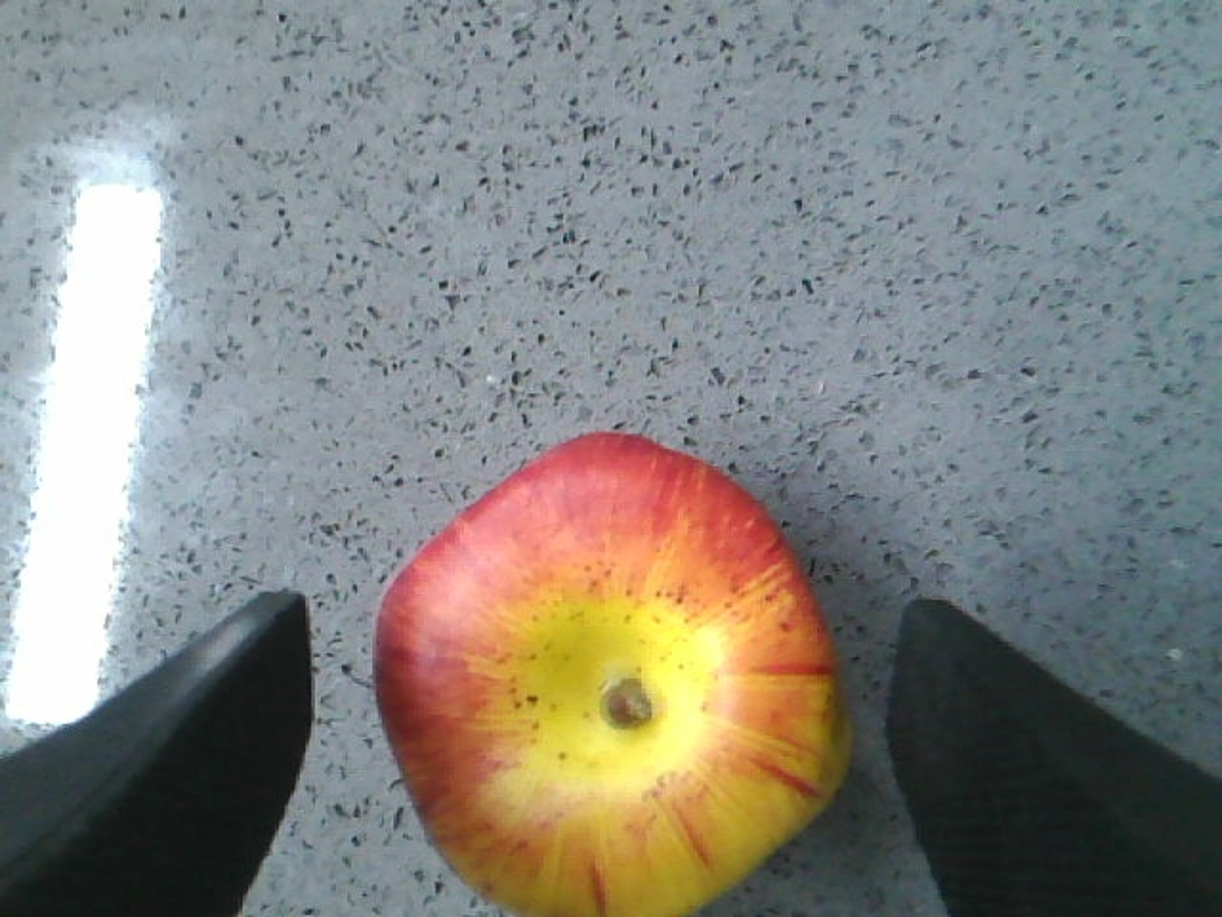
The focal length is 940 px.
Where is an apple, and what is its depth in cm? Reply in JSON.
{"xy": [617, 725], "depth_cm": 12.5}
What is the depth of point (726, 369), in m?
0.196
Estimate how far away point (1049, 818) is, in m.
0.076
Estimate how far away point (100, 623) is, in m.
0.187
